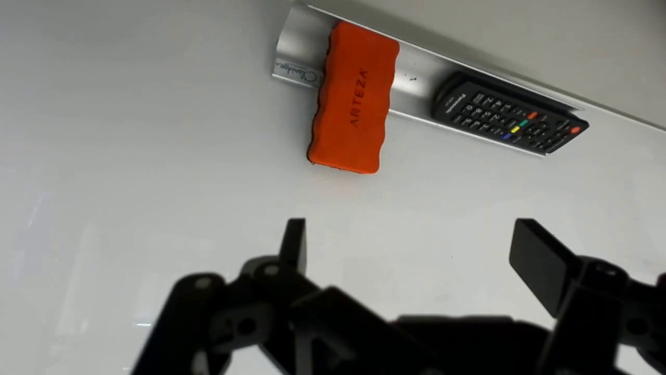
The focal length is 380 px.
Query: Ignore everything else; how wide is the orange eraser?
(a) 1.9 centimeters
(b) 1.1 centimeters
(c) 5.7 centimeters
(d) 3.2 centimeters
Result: c
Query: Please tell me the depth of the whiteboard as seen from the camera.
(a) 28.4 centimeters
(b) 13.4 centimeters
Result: a
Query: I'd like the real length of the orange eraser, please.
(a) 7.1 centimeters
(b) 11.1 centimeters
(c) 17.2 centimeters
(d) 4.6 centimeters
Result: b
